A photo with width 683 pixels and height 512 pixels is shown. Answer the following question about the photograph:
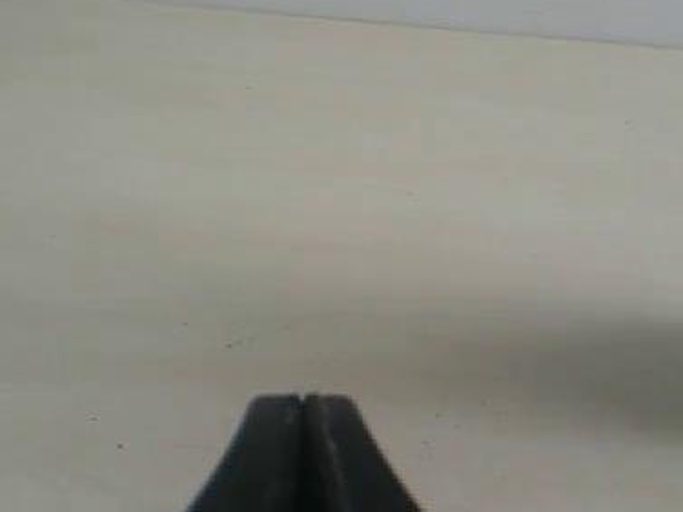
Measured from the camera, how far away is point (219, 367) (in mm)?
366

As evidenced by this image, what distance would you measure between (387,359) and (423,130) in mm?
201

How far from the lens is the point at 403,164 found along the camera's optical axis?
1.663 feet

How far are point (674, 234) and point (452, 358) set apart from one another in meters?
0.168

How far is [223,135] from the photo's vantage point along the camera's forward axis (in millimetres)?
510

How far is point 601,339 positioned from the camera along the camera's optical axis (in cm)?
40.7

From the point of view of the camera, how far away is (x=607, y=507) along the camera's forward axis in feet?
1.098

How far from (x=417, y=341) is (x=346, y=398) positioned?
0.048 meters

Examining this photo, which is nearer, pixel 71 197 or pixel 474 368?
pixel 474 368

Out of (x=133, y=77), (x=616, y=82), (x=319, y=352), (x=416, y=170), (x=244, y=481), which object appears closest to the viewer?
(x=244, y=481)

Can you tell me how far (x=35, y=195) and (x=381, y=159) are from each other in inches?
7.45

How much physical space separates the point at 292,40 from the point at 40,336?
0.325m

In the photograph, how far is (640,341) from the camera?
16.16 inches

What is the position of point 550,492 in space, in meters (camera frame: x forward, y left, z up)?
(0.337, -0.076, -0.086)

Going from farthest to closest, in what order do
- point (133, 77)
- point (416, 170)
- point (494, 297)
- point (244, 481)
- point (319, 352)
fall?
point (133, 77), point (416, 170), point (494, 297), point (319, 352), point (244, 481)

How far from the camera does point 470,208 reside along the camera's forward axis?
1.574 feet

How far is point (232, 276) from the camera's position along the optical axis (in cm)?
41.2

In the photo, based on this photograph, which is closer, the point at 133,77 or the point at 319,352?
the point at 319,352

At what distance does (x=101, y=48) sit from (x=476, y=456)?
379 mm

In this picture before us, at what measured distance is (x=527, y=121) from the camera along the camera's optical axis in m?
0.564

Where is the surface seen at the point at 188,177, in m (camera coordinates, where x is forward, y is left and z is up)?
(0.473, 0.082, 0.042)

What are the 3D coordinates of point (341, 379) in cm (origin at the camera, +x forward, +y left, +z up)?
(36.9, 0.0, -5.1)

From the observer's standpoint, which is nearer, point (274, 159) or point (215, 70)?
point (274, 159)
